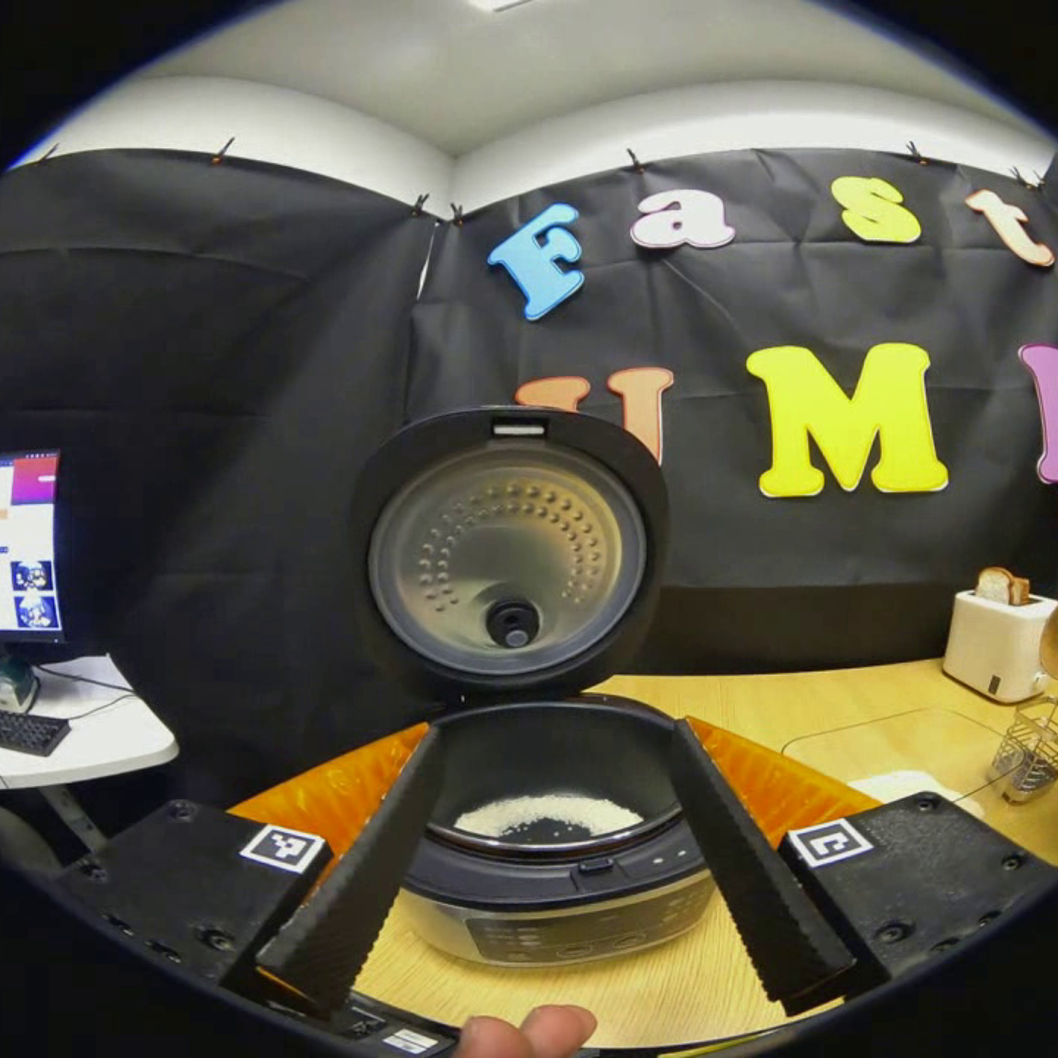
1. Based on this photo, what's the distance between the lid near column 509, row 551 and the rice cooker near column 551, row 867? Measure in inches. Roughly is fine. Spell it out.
nine inches
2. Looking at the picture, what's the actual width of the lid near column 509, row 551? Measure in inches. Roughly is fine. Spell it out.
eight inches
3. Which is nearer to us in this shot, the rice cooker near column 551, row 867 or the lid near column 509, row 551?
the rice cooker
